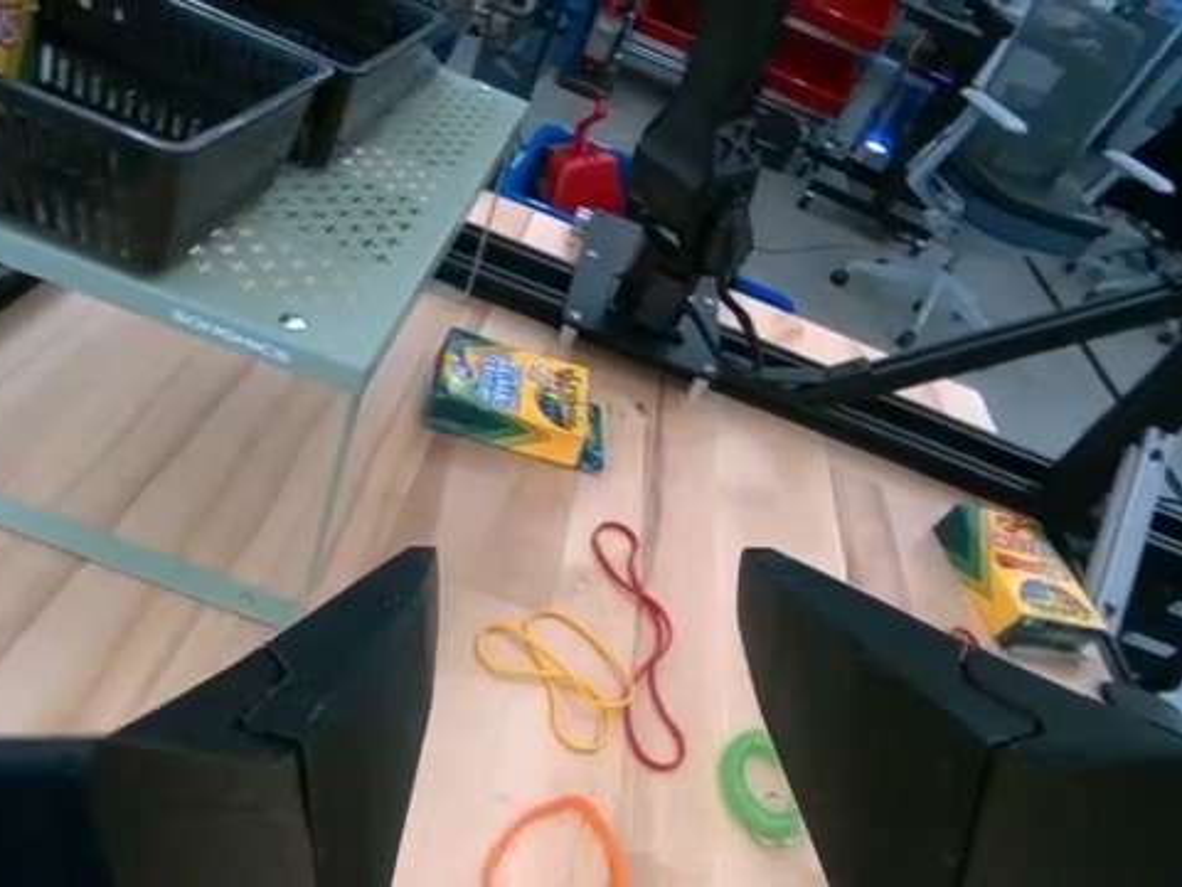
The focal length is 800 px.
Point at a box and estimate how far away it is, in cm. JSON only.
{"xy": [1025, 592], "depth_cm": 51.5}
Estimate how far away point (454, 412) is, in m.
0.48
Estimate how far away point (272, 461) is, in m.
0.42
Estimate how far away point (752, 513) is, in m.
0.52
